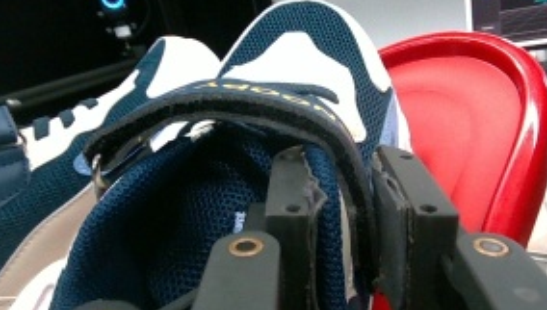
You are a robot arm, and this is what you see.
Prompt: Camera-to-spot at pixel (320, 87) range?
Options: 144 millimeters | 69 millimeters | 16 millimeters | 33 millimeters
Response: 144 millimeters

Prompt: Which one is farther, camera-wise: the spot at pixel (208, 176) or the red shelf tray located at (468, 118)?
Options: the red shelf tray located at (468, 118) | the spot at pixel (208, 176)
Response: the red shelf tray located at (468, 118)

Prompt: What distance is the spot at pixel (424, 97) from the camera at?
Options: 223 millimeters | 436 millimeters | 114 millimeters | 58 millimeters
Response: 223 millimeters

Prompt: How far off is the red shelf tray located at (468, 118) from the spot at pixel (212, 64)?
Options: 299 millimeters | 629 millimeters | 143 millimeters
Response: 143 millimeters

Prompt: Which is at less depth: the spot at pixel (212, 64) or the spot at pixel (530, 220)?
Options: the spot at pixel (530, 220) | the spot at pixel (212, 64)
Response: the spot at pixel (530, 220)

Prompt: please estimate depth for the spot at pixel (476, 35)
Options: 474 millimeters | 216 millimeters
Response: 216 millimeters

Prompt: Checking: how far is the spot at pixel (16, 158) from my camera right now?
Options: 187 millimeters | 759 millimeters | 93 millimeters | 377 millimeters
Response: 187 millimeters

